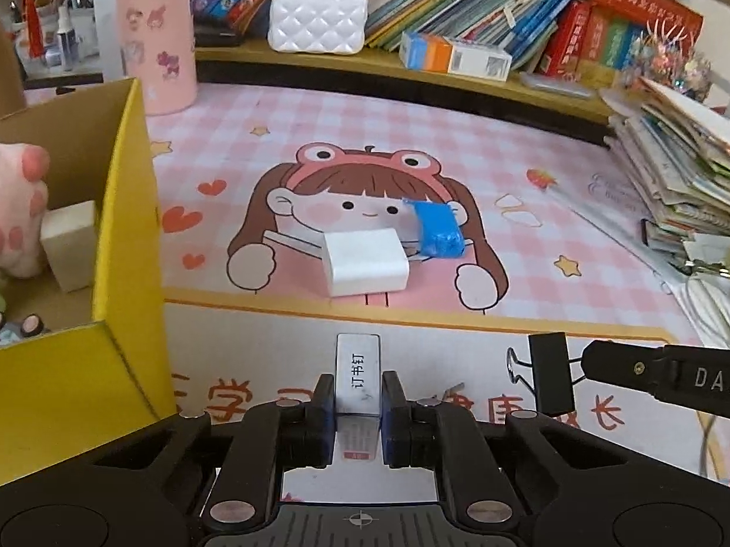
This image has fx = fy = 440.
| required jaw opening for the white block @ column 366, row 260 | 5.4 cm |
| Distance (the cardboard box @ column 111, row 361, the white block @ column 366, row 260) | 17.9 cm |
